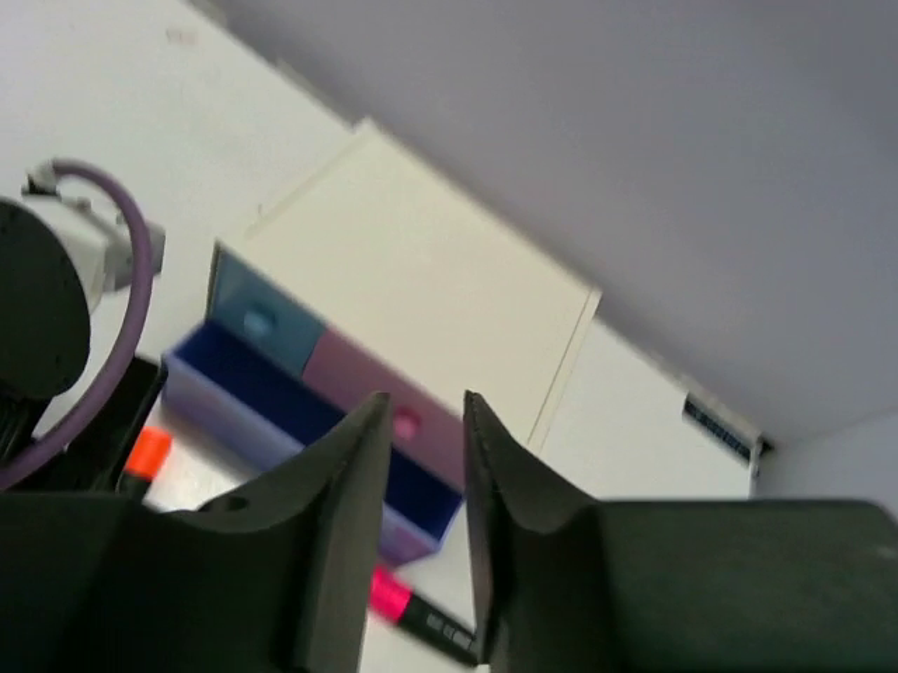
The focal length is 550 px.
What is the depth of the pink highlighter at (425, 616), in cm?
37.7
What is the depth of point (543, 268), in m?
0.424
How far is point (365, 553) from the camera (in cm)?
11.0
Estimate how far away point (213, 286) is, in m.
0.348
